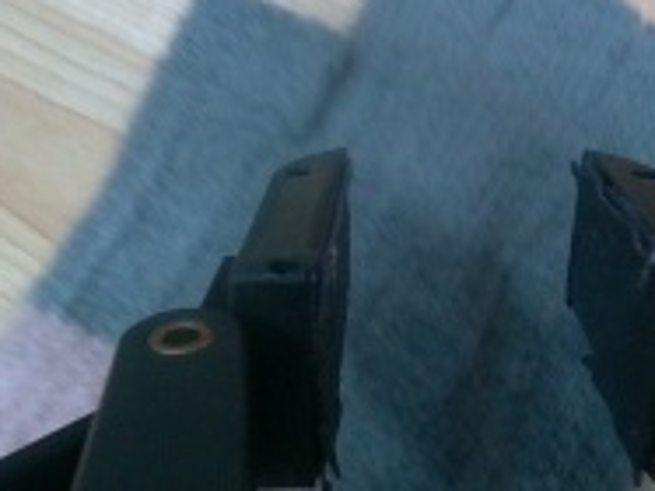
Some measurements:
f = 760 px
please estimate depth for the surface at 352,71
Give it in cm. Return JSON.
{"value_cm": 14.2}
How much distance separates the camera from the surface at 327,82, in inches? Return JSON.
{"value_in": 5.6}
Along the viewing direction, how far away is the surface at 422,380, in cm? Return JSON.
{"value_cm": 11.3}
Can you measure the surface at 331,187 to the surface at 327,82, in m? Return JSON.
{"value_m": 0.057}
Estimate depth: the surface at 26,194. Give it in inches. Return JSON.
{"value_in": 5.6}
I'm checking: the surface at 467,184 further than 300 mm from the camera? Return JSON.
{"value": false}
